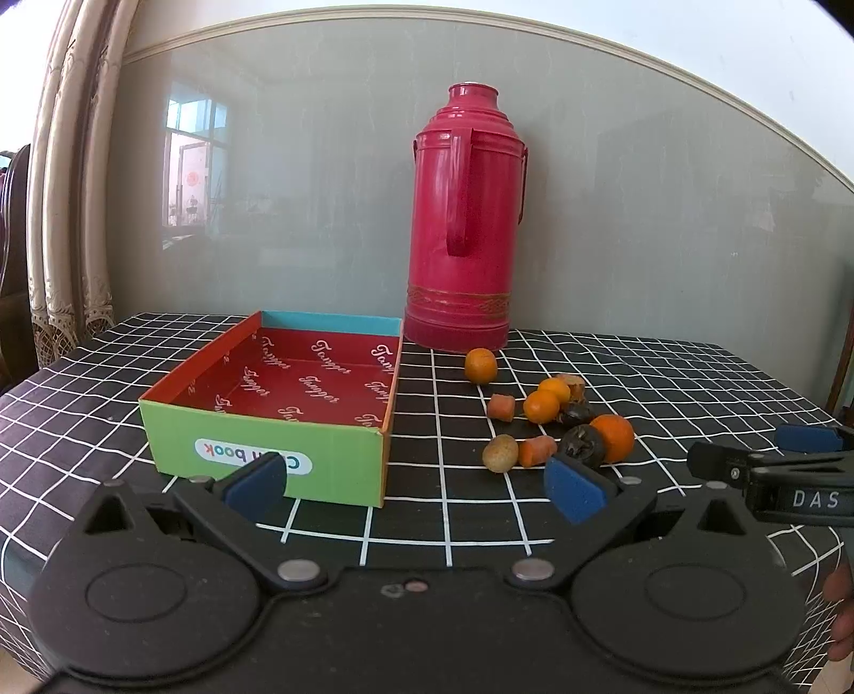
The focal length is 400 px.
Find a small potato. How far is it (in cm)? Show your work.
Pixel: (502, 451)
Opposite edges: (487, 468), (514, 440)
Size in the image = √((514 − 487)² + (468 − 440)²) = 39 px
True size ≈ 2.7 cm
Depth = focal length × true size / size in the image = 400 × 2.7 / 39 = 27.7 cm
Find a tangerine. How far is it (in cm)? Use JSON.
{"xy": [618, 432], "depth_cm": 27.8}
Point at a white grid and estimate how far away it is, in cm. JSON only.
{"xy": [547, 353], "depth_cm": 52.9}
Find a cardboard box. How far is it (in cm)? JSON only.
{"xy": [307, 386], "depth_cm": 37.8}
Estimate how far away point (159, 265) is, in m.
0.604
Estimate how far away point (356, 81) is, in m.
0.518
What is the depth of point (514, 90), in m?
0.523
